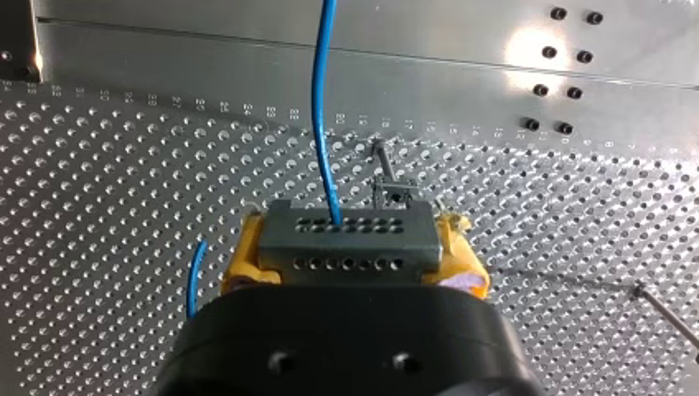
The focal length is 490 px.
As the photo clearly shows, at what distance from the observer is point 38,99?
0.444 m

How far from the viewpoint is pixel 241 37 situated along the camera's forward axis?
42.5 centimetres

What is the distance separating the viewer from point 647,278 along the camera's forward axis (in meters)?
0.510

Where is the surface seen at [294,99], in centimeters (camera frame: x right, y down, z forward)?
(-5.1, -10.1, 44.6)

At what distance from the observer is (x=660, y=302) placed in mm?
510

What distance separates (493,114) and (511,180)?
67 mm

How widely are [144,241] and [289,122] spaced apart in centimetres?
19.1

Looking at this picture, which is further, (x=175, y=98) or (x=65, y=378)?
(x=65, y=378)

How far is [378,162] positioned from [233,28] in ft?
0.564

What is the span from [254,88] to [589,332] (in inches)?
16.82

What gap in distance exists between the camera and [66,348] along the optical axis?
54.4 cm

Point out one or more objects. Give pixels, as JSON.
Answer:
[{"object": "connector", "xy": [347, 243]}]

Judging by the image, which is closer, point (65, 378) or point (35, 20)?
point (35, 20)

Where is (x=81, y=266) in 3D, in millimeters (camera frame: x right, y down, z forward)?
(-274, 55, 506)

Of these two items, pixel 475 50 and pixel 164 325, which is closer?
pixel 475 50

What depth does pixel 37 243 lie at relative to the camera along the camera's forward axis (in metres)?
0.496

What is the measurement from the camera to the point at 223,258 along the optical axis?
504 millimetres

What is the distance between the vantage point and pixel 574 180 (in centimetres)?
47.2
